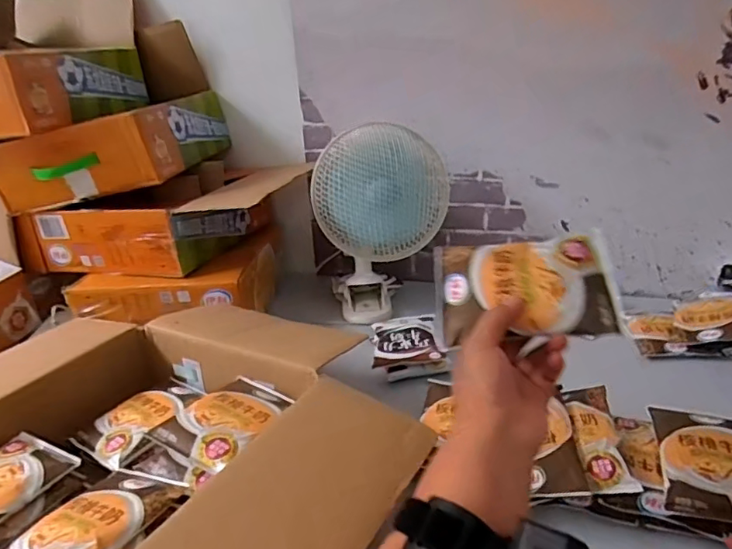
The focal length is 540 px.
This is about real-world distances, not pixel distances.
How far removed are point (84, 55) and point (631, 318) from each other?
0.957m

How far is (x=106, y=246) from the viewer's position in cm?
87.1

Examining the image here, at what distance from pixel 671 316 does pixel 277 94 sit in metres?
0.770

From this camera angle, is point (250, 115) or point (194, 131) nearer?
point (194, 131)

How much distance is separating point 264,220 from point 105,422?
539 mm

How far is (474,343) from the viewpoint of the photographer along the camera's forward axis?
0.377 m

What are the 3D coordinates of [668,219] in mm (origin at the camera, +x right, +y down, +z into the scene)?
(505, -93, 908)

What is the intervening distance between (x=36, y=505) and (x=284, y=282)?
643 mm

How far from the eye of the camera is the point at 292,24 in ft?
3.134

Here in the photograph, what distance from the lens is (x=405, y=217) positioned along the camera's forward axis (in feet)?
2.910

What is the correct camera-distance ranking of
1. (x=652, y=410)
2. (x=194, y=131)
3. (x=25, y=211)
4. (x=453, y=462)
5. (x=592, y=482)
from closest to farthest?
(x=453, y=462), (x=592, y=482), (x=652, y=410), (x=25, y=211), (x=194, y=131)

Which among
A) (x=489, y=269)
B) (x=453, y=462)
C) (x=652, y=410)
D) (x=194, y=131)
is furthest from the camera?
(x=194, y=131)

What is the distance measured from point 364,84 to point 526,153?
313 millimetres

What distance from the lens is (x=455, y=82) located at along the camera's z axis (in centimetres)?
92.8

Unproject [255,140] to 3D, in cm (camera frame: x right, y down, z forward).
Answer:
(-21.8, -26.4, 107.2)

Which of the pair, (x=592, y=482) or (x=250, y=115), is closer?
(x=592, y=482)

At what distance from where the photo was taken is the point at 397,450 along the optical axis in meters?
0.477

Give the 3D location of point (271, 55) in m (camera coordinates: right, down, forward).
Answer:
(-0.172, -0.400, 0.990)

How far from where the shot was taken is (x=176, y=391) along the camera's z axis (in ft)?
2.145

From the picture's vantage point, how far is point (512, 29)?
87.3 centimetres

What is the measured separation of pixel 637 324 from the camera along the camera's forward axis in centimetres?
81.2

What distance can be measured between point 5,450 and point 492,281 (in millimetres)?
500
